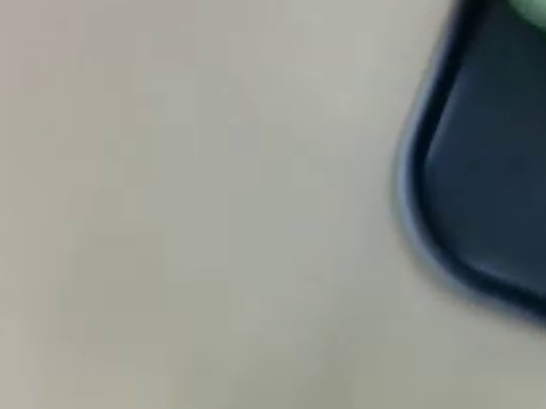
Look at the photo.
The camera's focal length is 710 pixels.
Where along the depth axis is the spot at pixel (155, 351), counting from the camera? It's 33.2 cm away.
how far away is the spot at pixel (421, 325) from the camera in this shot 31.6 cm, roughly.
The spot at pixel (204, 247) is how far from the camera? 33.3 cm or so.
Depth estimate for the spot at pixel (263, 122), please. 33.4 cm, roughly.
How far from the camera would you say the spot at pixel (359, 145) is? Maybe 32.7 cm.
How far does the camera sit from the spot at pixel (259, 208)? Maybe 33.1 cm.
